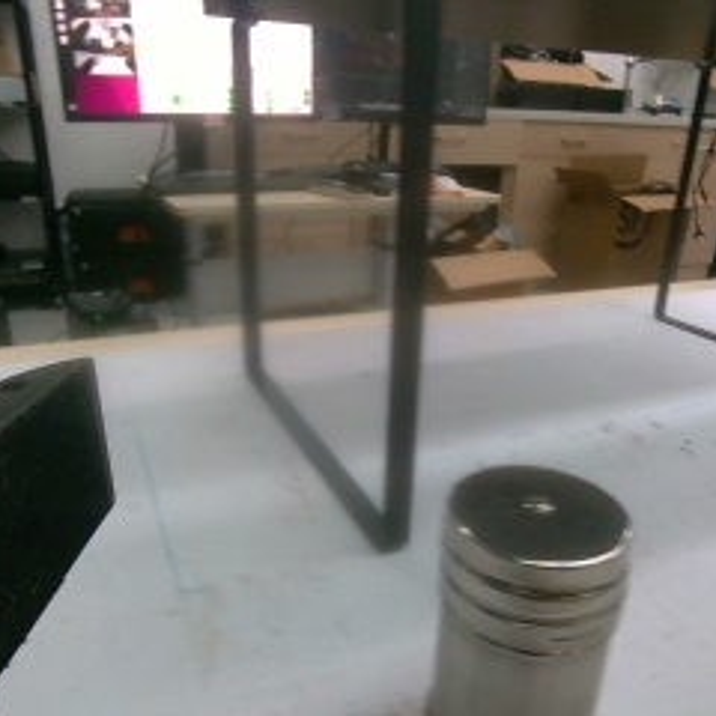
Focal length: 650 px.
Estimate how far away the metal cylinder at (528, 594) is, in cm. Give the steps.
Physical size ≈ 3.7 cm
Edge pixels: (442, 586), (621, 604)
Apparent size = sqrt((621 - 442)^2 + (604 - 586)^2) = 180 px
Depth = focal length * physical size / apparent size = 650 * 3.7 / 180 = 13.4 cm
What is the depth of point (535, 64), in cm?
288.4
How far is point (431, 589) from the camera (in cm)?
23.4
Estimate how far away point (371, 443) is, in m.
0.333
